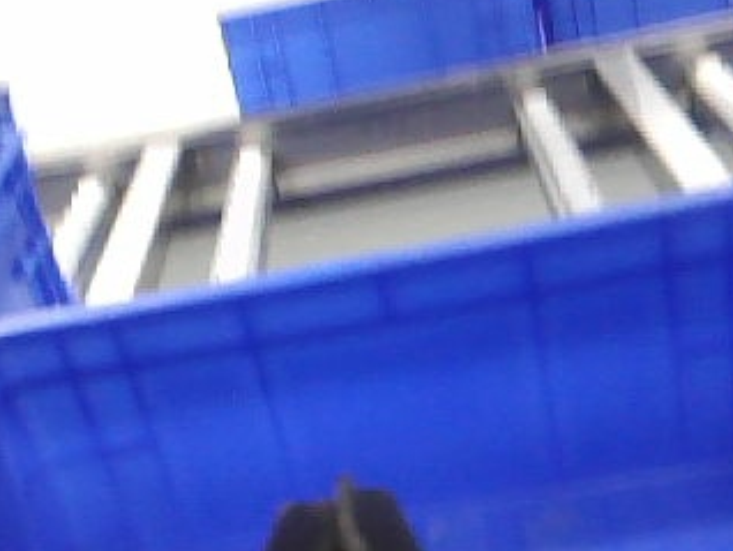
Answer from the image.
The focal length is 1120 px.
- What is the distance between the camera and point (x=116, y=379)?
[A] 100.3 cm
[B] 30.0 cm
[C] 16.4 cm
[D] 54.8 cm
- D
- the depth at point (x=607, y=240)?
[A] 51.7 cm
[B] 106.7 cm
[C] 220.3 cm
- A
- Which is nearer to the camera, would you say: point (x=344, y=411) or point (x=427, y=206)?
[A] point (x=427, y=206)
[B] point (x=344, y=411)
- B
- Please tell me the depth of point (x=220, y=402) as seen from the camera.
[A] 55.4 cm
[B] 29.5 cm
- A
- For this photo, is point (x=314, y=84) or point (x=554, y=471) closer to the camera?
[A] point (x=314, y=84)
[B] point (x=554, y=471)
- B
